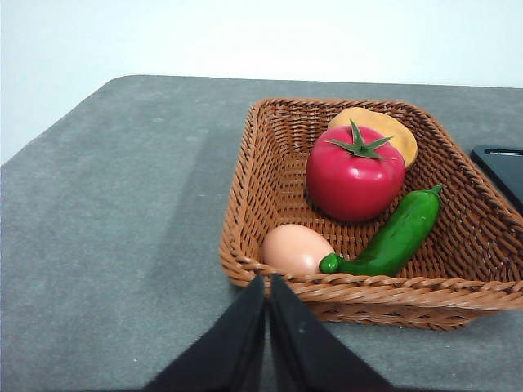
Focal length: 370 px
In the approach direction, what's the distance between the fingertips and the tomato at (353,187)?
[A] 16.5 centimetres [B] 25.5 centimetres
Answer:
[A]
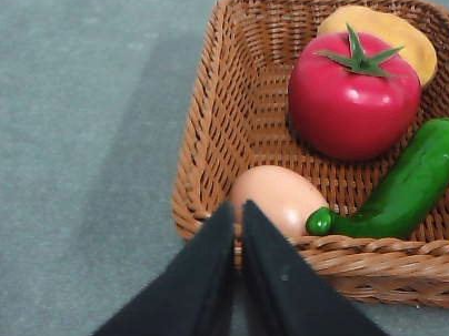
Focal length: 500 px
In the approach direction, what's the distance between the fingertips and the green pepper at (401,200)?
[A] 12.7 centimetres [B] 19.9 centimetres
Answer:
[A]
